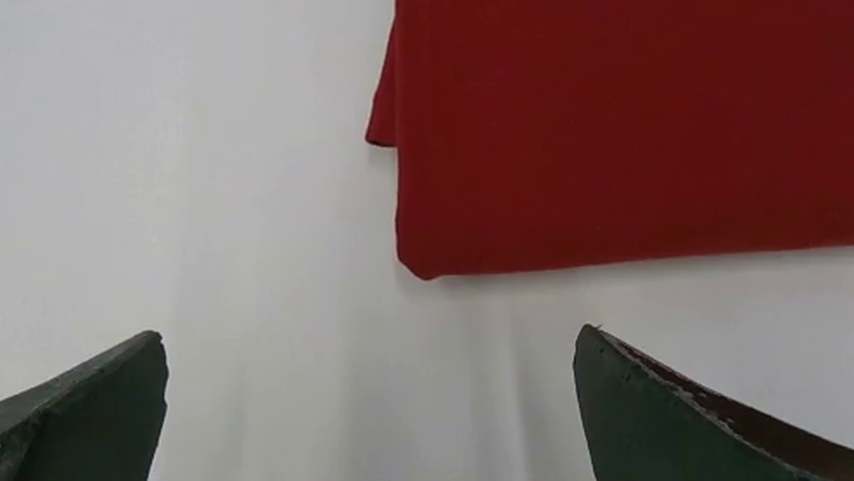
**Is the cloth @ (664, 49) positioned less than 0.27 meters from the arm's fingertips?**
yes

